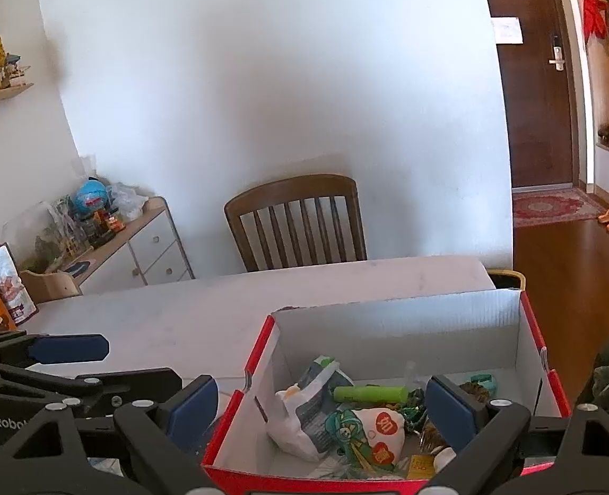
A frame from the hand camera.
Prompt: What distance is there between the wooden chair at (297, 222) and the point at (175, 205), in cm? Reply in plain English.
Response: The wooden chair at (297, 222) and the point at (175, 205) are 50.5 cm apart.

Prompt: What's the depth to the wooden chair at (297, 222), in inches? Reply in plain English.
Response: The wooden chair at (297, 222) has a depth from the camera of 53.3 in.

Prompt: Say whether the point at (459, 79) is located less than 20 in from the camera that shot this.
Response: No

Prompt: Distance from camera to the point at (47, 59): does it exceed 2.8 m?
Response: No

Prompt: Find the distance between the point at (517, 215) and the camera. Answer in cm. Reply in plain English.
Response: In this image, the depth of the point at (517, 215) is roughly 235.6 cm.

